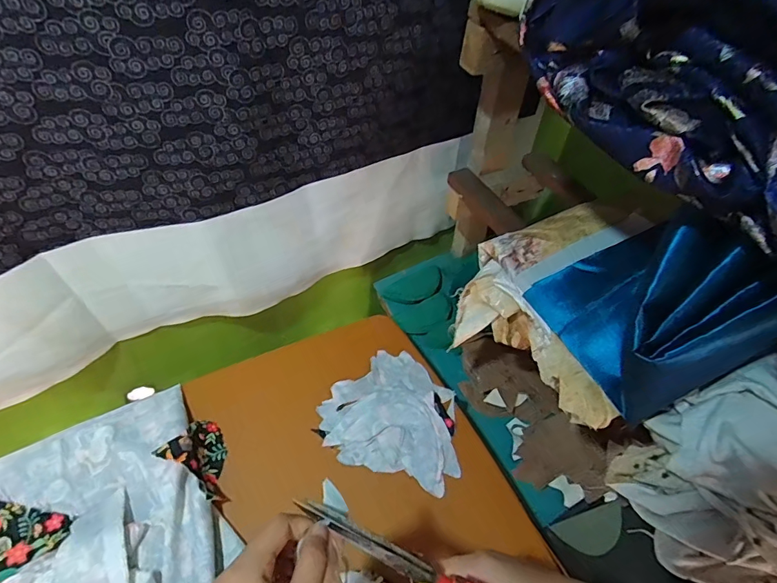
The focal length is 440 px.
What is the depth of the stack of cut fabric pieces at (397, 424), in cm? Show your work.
Opposite edges: (380, 350), (442, 497)
Physical size ≈ 22.5 cm
Size in pixels = √((442 − 380)² + (497 − 350)²) = 160 px
Distance from the camera = focal length × physical size ÷ size in pixels = 440 × 22.5 ÷ 160 = 61.9 cm
